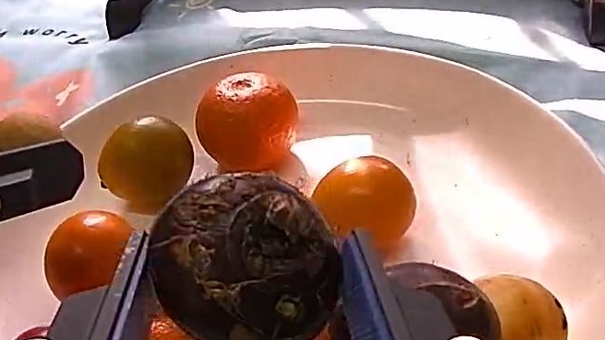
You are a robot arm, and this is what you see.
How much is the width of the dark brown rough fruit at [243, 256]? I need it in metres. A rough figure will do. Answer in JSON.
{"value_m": 0.04}
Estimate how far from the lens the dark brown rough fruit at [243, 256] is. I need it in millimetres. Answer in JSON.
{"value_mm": 111}
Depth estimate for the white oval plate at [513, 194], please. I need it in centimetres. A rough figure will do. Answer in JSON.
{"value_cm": 21}
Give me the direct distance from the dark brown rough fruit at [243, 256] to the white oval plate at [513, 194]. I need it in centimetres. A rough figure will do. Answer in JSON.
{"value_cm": 14}
